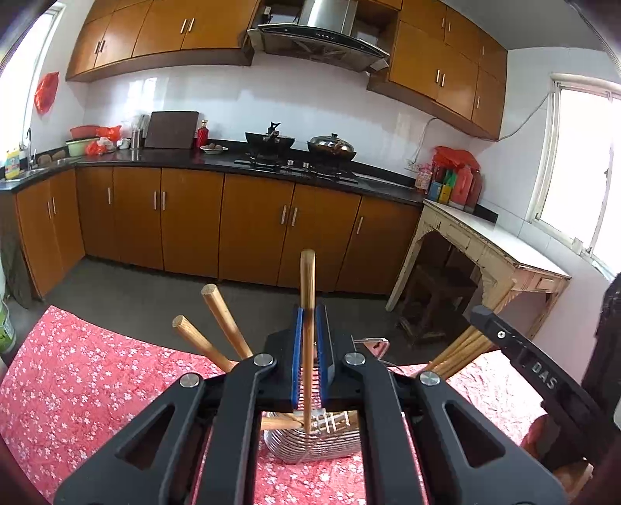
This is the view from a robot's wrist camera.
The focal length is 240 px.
Operator: Camera distance of point (312, 175)? (Unit: metres) A rough figure will do.
Robot: 1.29 m
Operator: depth from camera for point (131, 301)
(Unit: metres) A rough figure will do.
Robot: 1.09 m
Operator: distance camera point (158, 307)
(Unit: metres) A rough figure will do.
Robot: 1.14 m
Operator: Determine the distance from point (455, 368) to point (335, 147). (Unit: metres) A rough figure will do.
Robot: 1.36 m
Operator: Checking: how far is point (335, 147) from my camera right now? (Unit: metres) A rough figure will do.
Robot: 1.33 m
